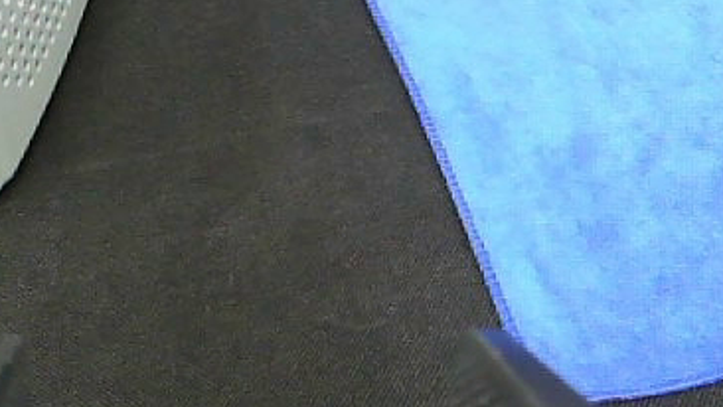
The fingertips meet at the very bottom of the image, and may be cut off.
The gripper must shift which way to line up with the flat blue microfibre towel near (635,52), left or right?
Options: left | right
-> right
fingertips to the flat blue microfibre towel near (635,52), forward component along the tool axis only?
Options: 381 mm | 207 mm
-> 381 mm
